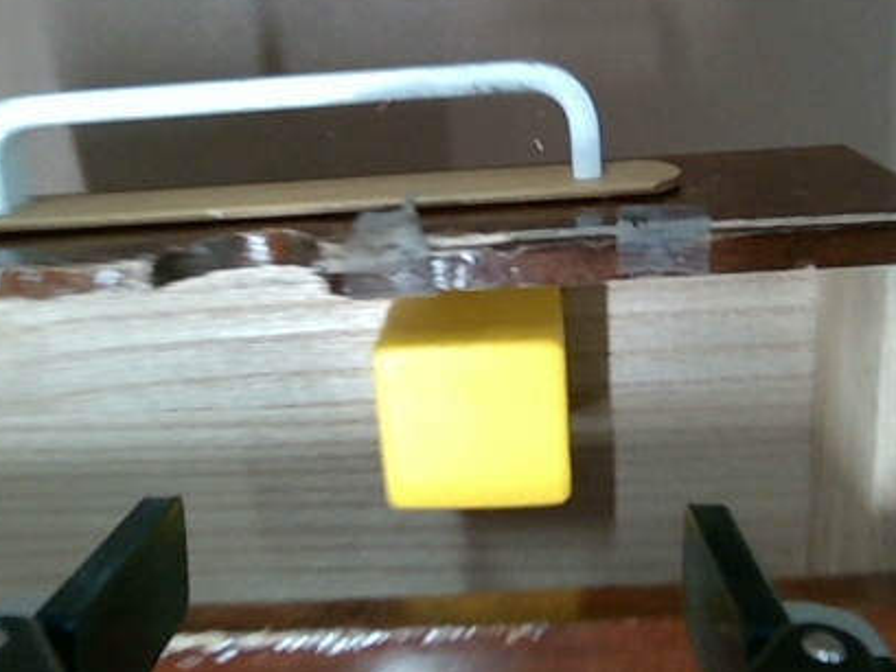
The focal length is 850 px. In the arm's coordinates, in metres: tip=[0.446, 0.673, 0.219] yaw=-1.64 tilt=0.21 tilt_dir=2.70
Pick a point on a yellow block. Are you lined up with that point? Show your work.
Yellow block: at (472, 364)
Going straight down, the gripper lands at: (473, 366)
Gap right in the image ≈ -0.001 m
Gap up in the image ≈ 0.001 m
Image right, in the arm's axes = (cos(yaw), sin(yaw)) = (cos(-1.64), sin(-1.64)) = (-0.069, -0.998)
Image up, in the arm's axes = (-sin(yaw), cos(yaw)) = (0.998, -0.069)
Move = gap right × image right + gap up × image up = -0.001 × (-0.069, -0.998) + 0.001 × (0.998, -0.069) = (0.001, 0.001) m
Target = tip + move = (0.446, 0.673) + (0.001, 0.001) = (0.447, 0.674) m
Distance to move = √(0.001² + 0.001²) = 0.001 m
Lined up (within 0.02 m)? 0.001 < 0.02, so yes
